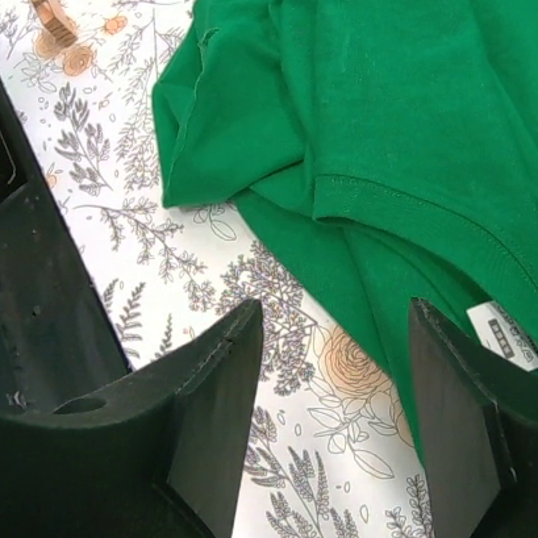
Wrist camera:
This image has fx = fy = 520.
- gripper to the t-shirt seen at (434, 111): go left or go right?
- Right
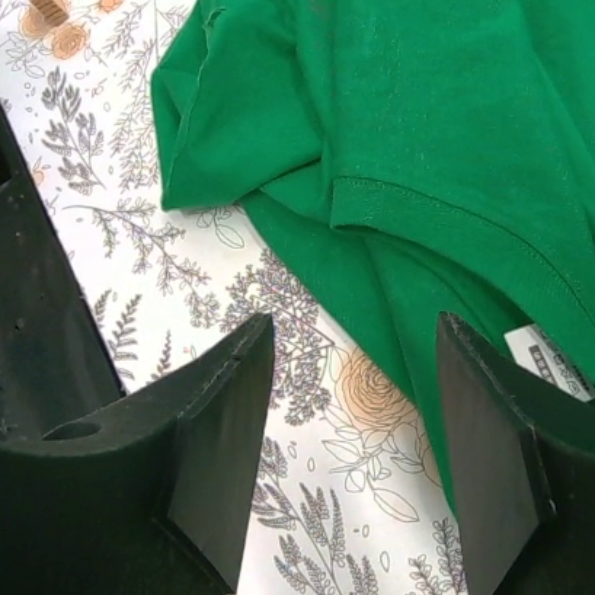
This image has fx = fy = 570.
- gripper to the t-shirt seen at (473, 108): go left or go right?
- Right
